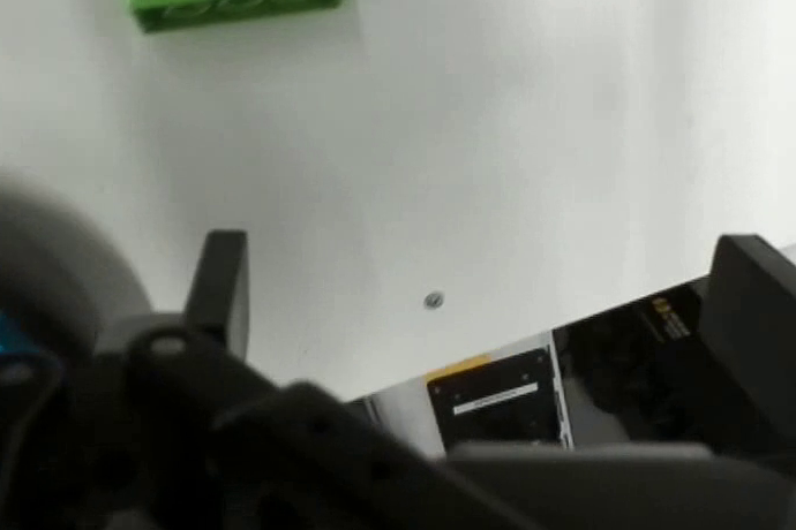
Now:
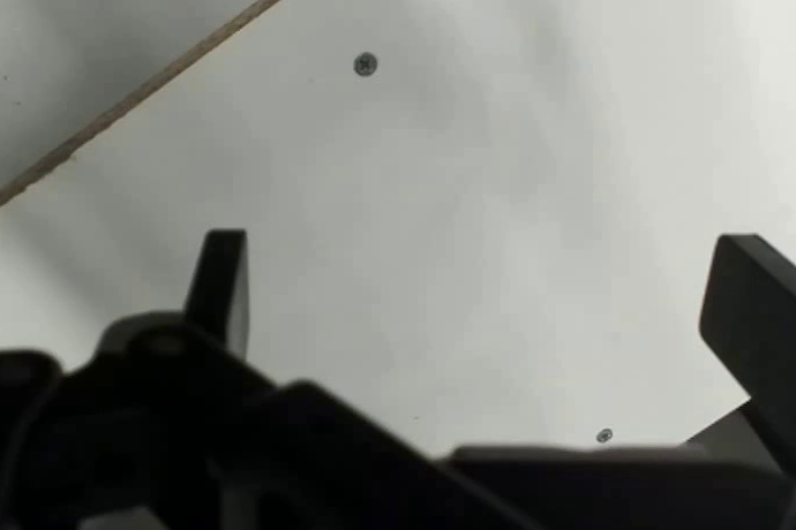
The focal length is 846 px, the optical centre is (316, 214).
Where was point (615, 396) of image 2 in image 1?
[469, 226]
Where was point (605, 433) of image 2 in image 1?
[450, 269]
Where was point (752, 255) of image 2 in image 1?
on the gripper
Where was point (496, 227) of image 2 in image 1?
out of view
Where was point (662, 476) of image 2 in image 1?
on the gripper
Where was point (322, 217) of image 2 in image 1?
out of view
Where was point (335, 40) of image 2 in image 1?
out of view
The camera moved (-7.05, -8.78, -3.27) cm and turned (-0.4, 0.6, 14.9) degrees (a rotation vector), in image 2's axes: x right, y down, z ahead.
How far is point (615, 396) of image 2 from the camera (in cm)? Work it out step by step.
Match in image 1: (469, 226)
Lens distortion: small
With the camera's turn undone = (469, 226) rotated by (0.4, -0.6, -14.9) degrees = (457, 182)
Disparity in y = 182 − 396 = -214 px
Pixels from centre = 182 − 214 = -32 px
Depth = (focal length × move down − pixels from centre × move ahead) / disparity = (846 × (-8.78) − (-32) × (-3.27)) / (-214) = (-7427.88 − 104.64) / (-214) = -7532.52 / (-214) = 35.2 cm
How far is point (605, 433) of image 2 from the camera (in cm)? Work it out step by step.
Match in image 1: (450, 269)
Lens distortion: small
With the camera's turn undone = (450, 269) rotated by (0.4, -0.6, -14.9) degrees = (450, 228)
Disparity in y = 228 − 433 = -205 px
Pixels from centre = 228 − 214 = 14 px
Depth = (focal length × move down − pixels from centre × move ahead) / disparity = (846 × (-8.78) − 14 × (-3.27)) / (-205) = (-7427.88 − (-45.78)) / (-205) = -7382.1 / (-205) = 36.0 cm
